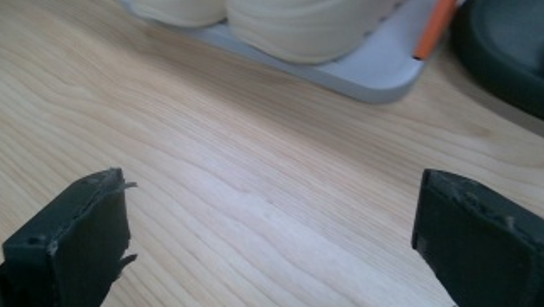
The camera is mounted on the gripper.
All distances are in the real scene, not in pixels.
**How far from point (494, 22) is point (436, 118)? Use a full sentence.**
Measured in 3D, the distance from point (436, 118) to point (494, 22) is 59 millimeters.

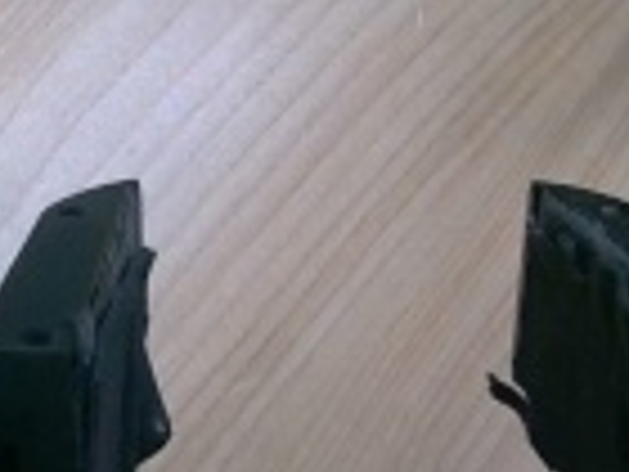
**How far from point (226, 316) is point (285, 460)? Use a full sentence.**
Measured in 3D, the distance from point (285, 460) to point (226, 316) is 30 millimeters.

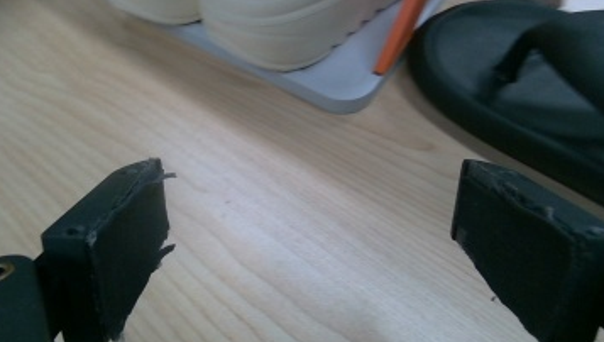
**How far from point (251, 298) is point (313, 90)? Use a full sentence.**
Measured in 3D, the distance from point (313, 90) to point (251, 298) is 120 millimeters.

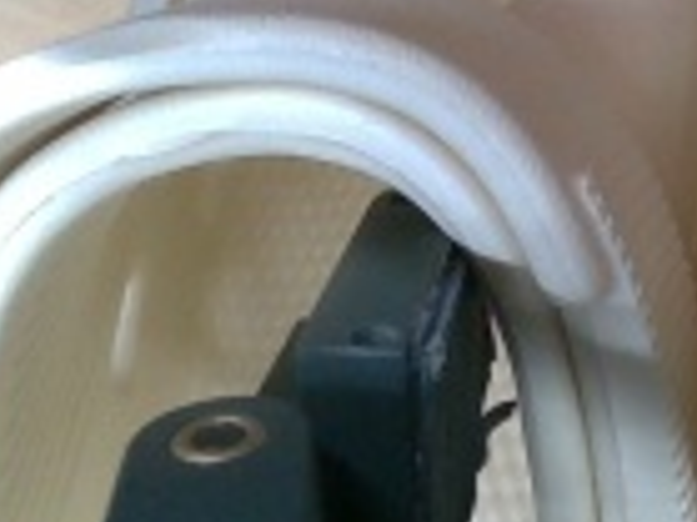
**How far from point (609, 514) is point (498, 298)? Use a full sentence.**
Measured in 3D, the distance from point (498, 298) to point (609, 514) is 19 millimeters.

